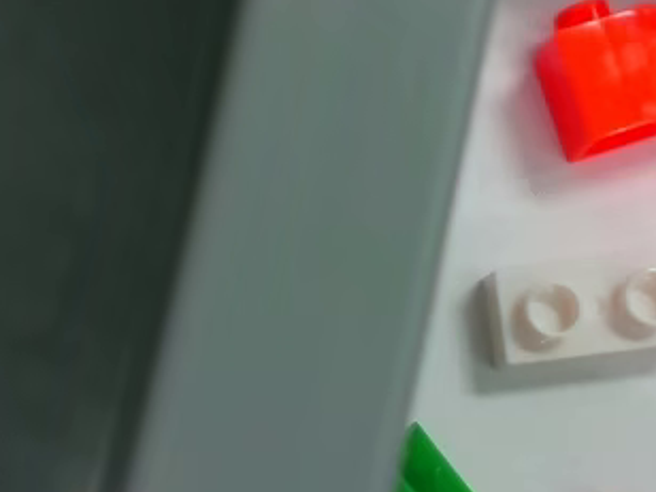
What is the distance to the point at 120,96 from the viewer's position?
21.2cm

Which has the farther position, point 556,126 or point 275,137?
point 556,126

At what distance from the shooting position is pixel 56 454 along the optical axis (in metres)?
0.203

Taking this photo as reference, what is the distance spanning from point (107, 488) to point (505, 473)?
65mm

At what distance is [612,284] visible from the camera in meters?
0.209

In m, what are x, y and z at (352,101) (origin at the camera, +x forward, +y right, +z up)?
(0.056, 0.001, 0.006)

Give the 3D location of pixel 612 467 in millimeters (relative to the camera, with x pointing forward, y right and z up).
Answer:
(214, 47, -37)

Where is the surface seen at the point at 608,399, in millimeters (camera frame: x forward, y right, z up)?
(216, 46, -25)

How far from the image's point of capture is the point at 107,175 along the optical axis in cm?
21.0

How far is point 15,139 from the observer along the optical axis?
210 millimetres

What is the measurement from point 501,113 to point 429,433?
0.056 metres

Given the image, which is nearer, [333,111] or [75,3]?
[333,111]

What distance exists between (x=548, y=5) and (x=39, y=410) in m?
0.109

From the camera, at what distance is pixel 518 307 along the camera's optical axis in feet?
0.678

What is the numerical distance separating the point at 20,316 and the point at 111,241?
0.061 ft

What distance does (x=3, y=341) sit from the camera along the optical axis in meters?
0.205

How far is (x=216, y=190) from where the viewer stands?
0.055m

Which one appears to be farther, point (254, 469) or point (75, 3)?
point (75, 3)

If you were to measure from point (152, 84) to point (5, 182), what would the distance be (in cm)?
2.9

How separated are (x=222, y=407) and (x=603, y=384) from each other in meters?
0.170

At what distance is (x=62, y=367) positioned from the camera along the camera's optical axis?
0.205 m
